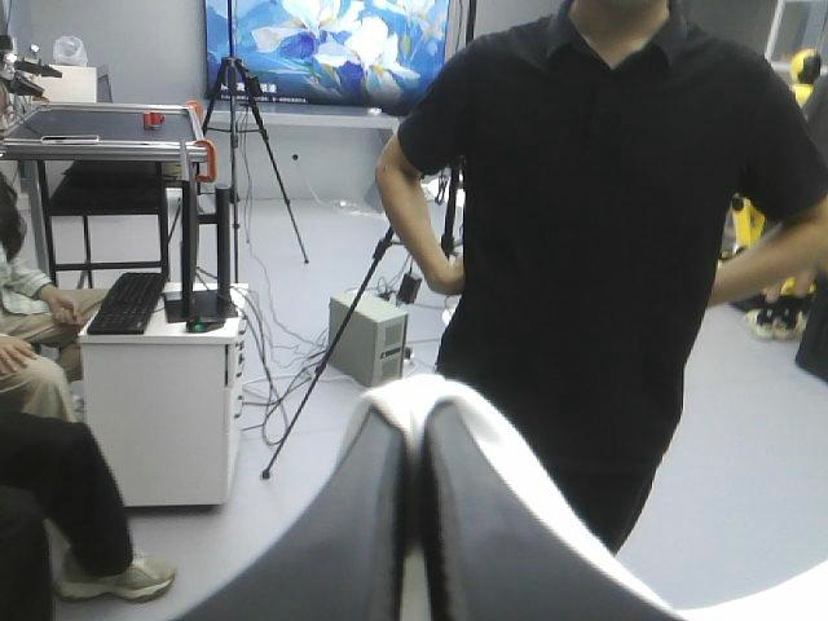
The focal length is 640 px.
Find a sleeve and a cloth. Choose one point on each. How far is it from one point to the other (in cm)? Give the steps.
Sleeve: at (432, 136), depth ≈ 101.9 cm
Cloth: at (604, 174), depth ≈ 90.4 cm
Difference in the image plane ≈ 25.1 cm
Depth difference = 101.9 - 90.4 = 11.5 cm
Distance = √(difference in the image plane² + depth difference²) = √(25.1² + 11.5²) = 27.6 cm
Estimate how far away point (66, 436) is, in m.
1.39
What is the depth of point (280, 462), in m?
2.28
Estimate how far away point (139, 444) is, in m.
1.89
